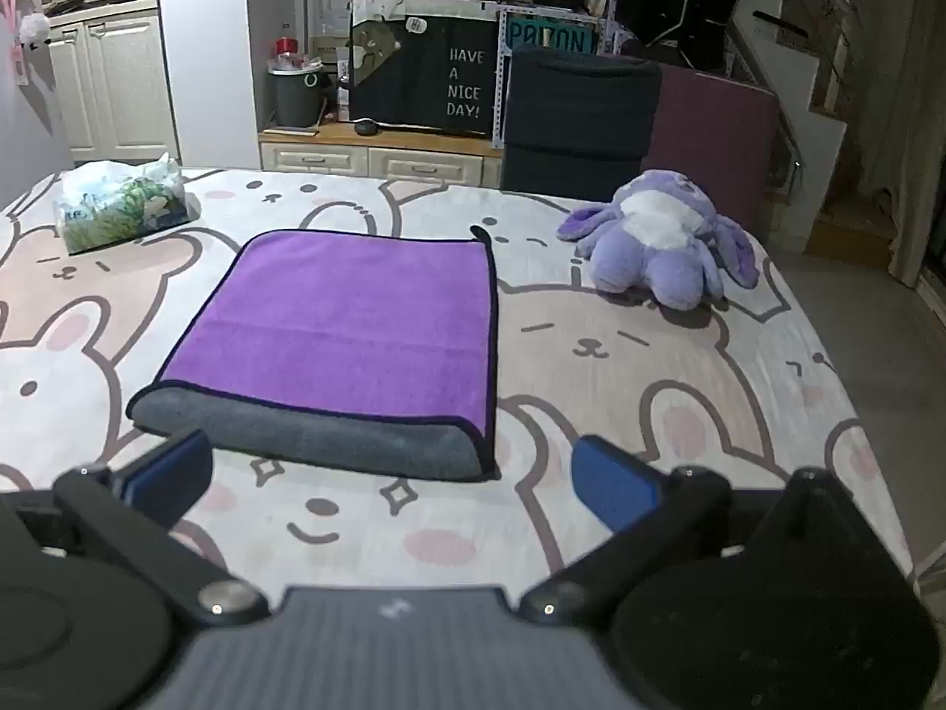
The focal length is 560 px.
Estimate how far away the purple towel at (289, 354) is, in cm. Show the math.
True size ~ 30.5 cm
Edge pixels: (170, 354), (494, 354)
Apparent size = 494 - 170 = 324 px
Depth = focal length * true size / apparent size = 560 * 30.5 / 324 = 52.7 cm
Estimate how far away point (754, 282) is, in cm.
60.6
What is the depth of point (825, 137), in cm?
179.4
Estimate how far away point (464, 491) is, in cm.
39.5
